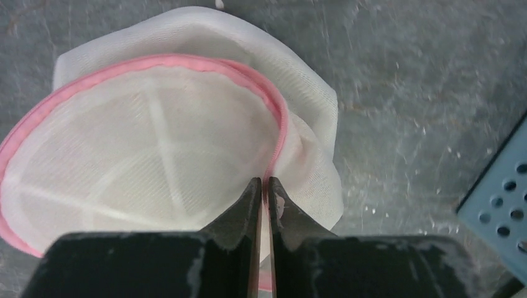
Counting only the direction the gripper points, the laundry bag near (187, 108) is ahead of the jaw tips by 2 cm.
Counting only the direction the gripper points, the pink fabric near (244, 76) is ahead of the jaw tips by 3 cm.
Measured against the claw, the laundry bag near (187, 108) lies left.
